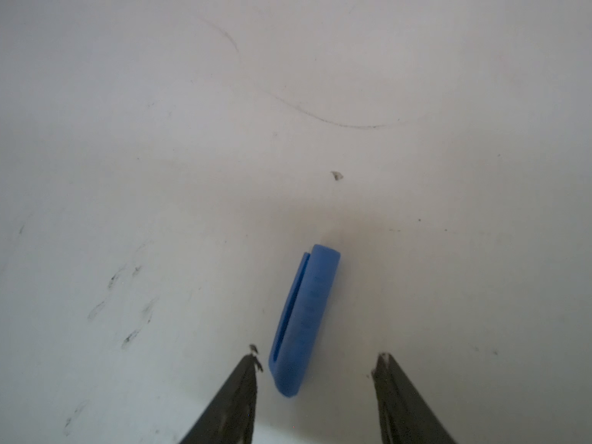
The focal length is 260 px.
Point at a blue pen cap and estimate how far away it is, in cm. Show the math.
Pixel: (305, 303)
Opposite edges: (282, 314), (319, 325)
Apparent size = √((319 − 282)² + (325 − 314)²) = 39 px
Physical size ≈ 1.7 cm
Distance = focal length × physical size / apparent size = 260 × 1.7 / 39 = 11.3 cm
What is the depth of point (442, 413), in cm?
10.3
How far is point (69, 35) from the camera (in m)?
0.185
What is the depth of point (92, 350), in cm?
12.6
